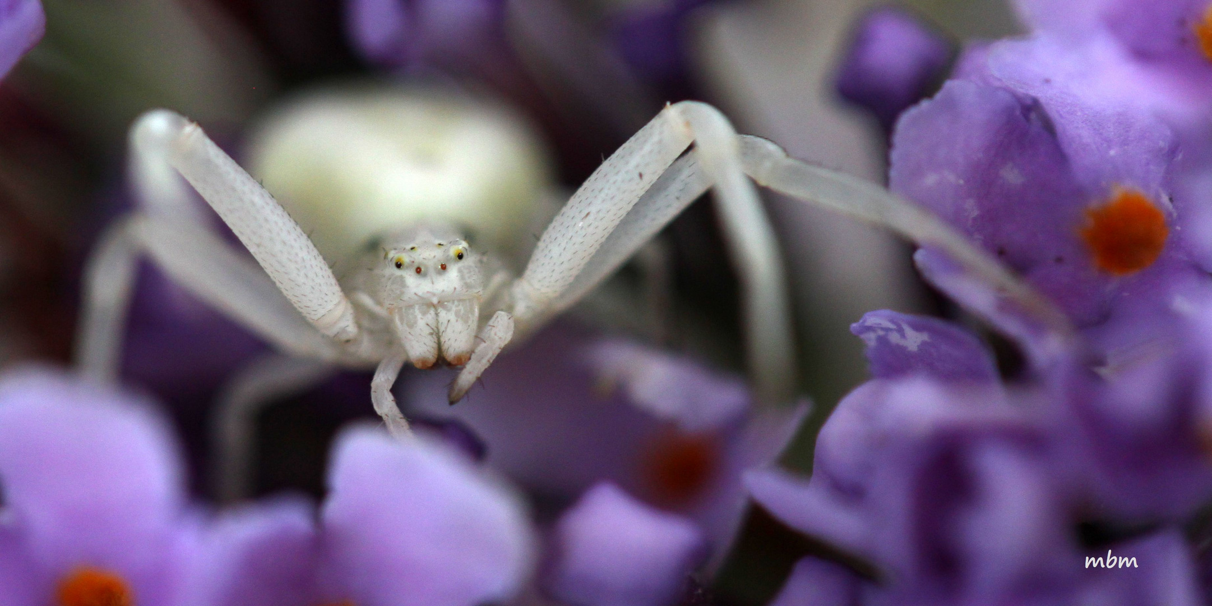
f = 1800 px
In camera coordinates, the white crab spider located at (470, 291) has a depth of 4 cm.
The distance from the camera to the purple flower located at (617, 432) comes out to 3 cm.
The range from the camera to the point at (596, 86) is 4 cm.
Seen from the camera, the point at (257, 87) lies at a depth of 4 cm.
